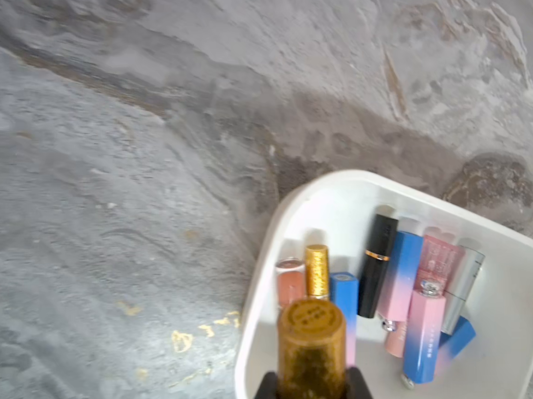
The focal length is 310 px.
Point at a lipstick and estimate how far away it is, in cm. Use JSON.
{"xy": [382, 236], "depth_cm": 24.8}
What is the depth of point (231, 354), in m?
0.238
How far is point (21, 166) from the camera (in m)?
0.182
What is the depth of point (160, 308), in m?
0.217
